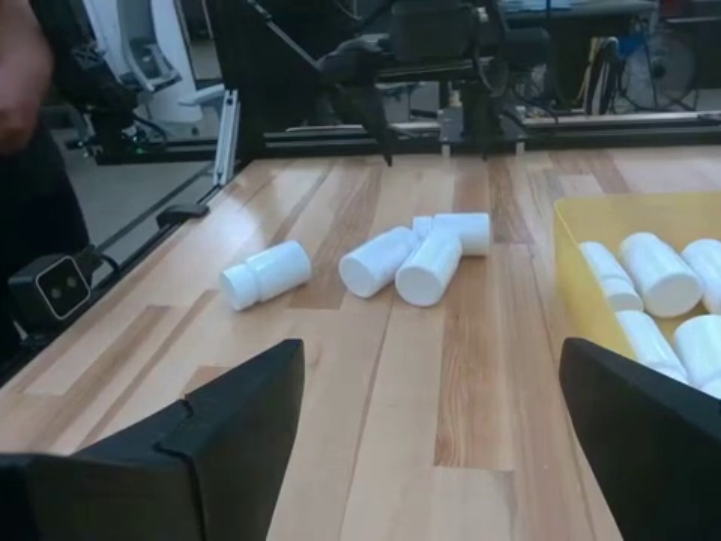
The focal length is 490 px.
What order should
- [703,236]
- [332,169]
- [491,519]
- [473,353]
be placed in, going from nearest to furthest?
1. [491,519]
2. [473,353]
3. [703,236]
4. [332,169]

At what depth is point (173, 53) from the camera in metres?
3.613

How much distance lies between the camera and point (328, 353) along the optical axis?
1.179 ft

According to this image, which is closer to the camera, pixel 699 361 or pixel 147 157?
pixel 699 361

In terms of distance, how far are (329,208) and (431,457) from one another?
374 mm

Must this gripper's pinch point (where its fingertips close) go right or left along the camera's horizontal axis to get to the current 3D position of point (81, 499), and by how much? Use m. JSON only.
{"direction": "left", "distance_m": 0.041}

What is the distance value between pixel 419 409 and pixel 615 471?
0.229m

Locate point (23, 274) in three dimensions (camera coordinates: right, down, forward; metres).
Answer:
(-0.270, 0.003, 0.403)

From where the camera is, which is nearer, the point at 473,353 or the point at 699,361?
the point at 699,361

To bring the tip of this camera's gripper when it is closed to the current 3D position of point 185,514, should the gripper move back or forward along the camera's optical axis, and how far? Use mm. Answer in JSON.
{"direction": "back", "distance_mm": 49}

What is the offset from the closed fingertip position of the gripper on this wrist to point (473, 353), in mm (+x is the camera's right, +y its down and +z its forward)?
(64, 40, 234)

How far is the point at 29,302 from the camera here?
40.2 centimetres

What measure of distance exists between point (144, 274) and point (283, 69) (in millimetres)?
406

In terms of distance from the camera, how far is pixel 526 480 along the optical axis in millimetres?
254

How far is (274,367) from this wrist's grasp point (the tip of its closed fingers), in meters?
0.037

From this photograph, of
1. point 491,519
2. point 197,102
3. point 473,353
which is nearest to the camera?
point 491,519

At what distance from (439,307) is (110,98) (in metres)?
0.682

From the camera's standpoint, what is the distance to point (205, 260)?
50.5 centimetres

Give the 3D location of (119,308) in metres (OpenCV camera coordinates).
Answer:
(-0.213, 0.034, 0.442)

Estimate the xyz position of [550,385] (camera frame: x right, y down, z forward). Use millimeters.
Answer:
(123, 75, 309)

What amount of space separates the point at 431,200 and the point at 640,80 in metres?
2.440

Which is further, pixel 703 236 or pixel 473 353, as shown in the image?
pixel 703 236

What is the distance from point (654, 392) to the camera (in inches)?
2.87

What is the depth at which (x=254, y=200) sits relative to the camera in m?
0.632

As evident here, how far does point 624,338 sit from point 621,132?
54.6 centimetres

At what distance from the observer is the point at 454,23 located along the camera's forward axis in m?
0.329

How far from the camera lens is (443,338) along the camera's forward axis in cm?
36.1
